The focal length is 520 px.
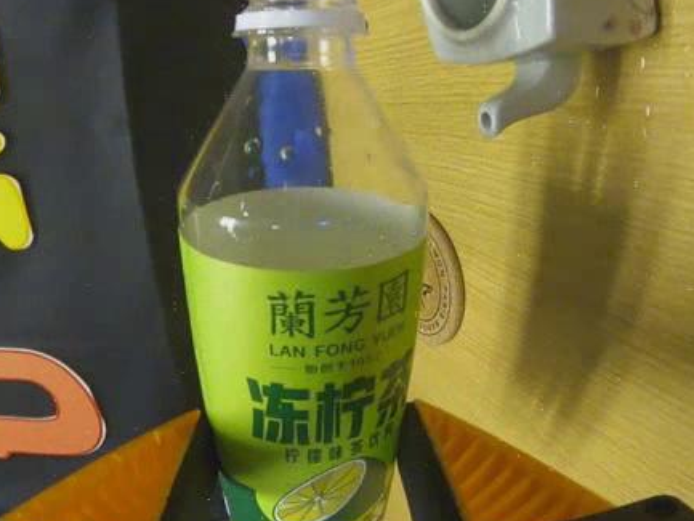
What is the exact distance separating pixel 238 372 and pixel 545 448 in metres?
0.212

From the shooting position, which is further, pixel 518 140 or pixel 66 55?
pixel 66 55

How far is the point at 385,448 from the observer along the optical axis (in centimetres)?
12.8

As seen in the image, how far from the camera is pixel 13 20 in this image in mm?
438

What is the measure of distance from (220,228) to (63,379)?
27.63 inches

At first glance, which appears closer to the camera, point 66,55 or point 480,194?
point 480,194

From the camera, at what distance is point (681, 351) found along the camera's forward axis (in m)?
0.162

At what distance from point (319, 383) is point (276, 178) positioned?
4.9 cm

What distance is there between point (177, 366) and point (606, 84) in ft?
2.217

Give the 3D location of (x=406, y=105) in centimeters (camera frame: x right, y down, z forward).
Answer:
(3.8, -10.9, 30.3)

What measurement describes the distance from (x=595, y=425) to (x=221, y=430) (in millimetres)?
177

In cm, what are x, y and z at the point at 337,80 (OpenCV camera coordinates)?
(-0.2, -4.3, 10.1)

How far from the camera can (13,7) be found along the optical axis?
1.413 ft

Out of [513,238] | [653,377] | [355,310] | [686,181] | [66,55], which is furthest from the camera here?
[66,55]

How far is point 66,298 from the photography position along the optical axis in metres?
0.601

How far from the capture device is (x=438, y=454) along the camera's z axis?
120 millimetres

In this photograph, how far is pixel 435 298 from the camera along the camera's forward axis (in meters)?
0.326

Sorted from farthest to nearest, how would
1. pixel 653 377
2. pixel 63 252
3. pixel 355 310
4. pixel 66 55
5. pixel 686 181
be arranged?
pixel 63 252 → pixel 66 55 → pixel 653 377 → pixel 686 181 → pixel 355 310

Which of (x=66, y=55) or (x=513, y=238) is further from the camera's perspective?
(x=66, y=55)

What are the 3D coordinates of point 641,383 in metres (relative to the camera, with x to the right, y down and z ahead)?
(0.122, 0.061, 0.182)

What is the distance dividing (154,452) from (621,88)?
20.2 cm

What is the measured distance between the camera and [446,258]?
30.3 cm

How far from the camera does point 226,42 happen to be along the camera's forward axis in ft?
1.825
